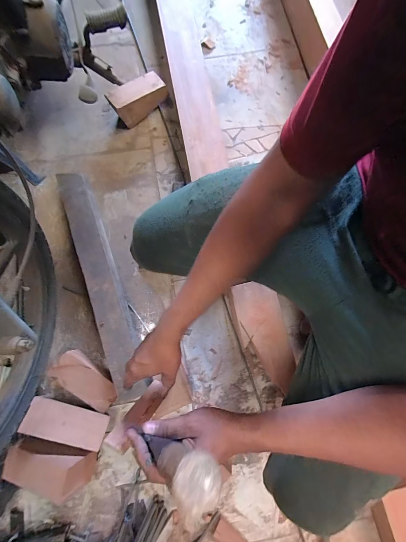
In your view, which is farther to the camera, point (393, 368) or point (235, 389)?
point (235, 389)

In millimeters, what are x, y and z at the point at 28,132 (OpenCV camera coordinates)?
(-540, -427, 764)

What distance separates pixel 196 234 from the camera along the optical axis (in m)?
0.363

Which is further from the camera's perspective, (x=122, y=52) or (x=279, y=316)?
(x=122, y=52)

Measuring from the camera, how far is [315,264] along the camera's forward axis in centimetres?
35.7

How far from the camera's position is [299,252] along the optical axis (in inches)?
14.11

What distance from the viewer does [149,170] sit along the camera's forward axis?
2.435ft

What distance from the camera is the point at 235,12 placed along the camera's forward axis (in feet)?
2.903

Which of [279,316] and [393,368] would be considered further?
[279,316]

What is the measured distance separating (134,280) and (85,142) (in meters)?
0.476

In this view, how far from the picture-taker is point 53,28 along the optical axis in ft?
1.636

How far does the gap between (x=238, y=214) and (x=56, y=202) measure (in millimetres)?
699

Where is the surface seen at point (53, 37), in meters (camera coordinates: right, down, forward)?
(-0.306, -0.477, 0.505)

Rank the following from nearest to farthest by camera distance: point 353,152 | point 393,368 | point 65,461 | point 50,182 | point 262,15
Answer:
point 353,152 < point 393,368 < point 65,461 < point 50,182 < point 262,15

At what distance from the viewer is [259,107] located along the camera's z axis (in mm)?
794

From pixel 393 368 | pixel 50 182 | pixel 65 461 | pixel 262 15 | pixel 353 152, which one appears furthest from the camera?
pixel 262 15

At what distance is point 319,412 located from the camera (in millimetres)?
300

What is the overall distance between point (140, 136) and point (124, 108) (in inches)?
3.27

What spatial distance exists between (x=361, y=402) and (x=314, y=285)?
154 mm

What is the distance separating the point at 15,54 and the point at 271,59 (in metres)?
0.753

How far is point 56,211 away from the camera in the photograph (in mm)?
745

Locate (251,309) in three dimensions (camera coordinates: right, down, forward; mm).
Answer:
(114, 90, 576)

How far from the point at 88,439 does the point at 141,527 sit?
232mm
